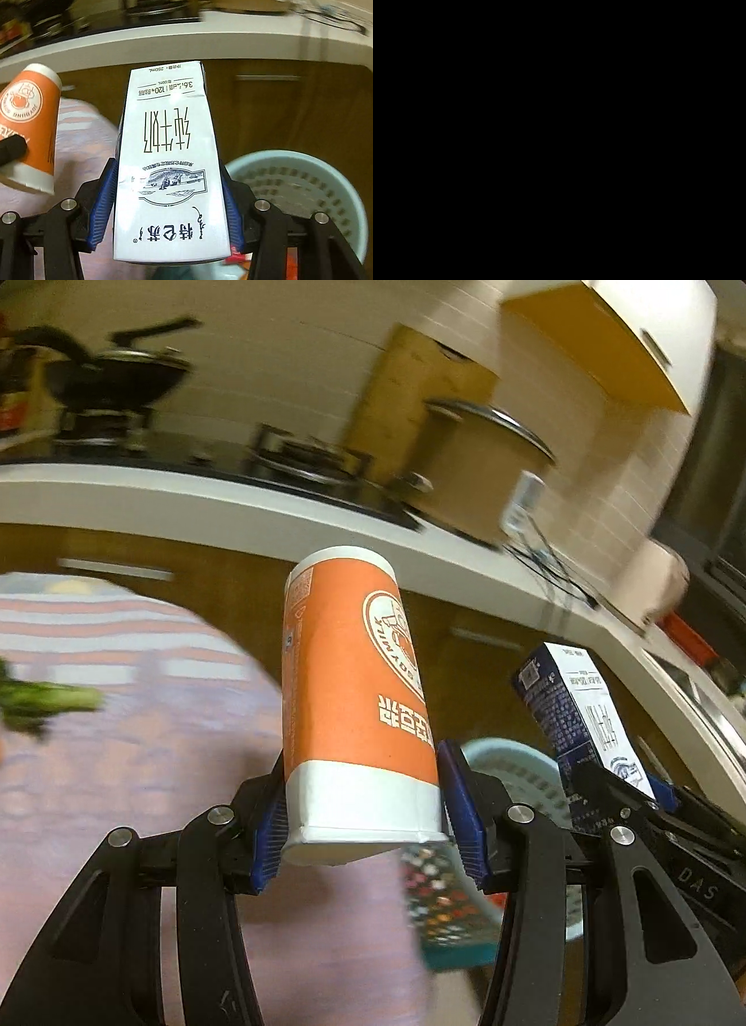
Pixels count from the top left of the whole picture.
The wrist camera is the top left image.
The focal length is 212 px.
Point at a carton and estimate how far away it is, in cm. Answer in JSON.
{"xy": [170, 161], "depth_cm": 10.5}
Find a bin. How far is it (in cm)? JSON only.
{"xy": [315, 182], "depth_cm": 28.2}
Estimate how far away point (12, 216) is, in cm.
6.0
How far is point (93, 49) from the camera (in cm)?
38.9
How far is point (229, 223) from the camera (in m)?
0.08
